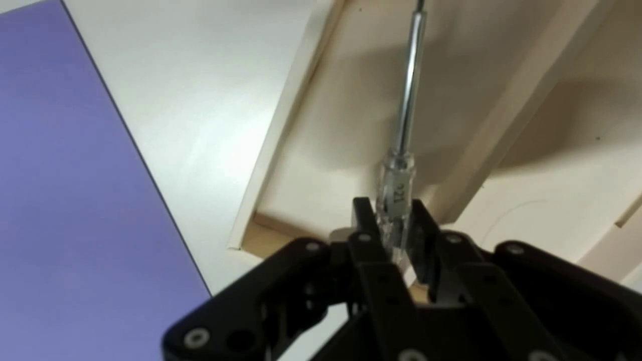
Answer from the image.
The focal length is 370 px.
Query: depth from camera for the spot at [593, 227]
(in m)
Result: Looking through the camera, the spot at [593, 227] is about 0.189 m away.
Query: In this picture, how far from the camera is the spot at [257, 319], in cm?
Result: Measured from the camera, the spot at [257, 319] is 9.0 cm away.
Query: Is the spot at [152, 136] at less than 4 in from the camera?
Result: No
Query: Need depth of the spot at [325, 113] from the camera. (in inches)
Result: The distance between the lens and the spot at [325, 113] is 7.0 in.
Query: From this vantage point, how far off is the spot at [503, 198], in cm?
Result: The camera is separated from the spot at [503, 198] by 18.9 cm.
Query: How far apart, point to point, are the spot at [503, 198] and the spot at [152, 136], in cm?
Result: distance from the spot at [503, 198] to the spot at [152, 136] is roughly 18.4 cm
